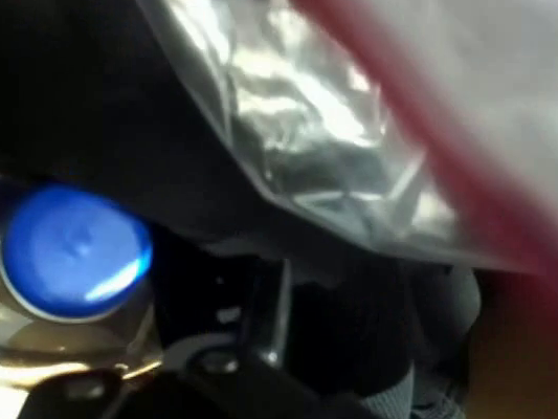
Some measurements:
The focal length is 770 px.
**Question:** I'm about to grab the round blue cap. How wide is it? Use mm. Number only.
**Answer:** 30

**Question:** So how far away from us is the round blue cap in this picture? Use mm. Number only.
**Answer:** 166

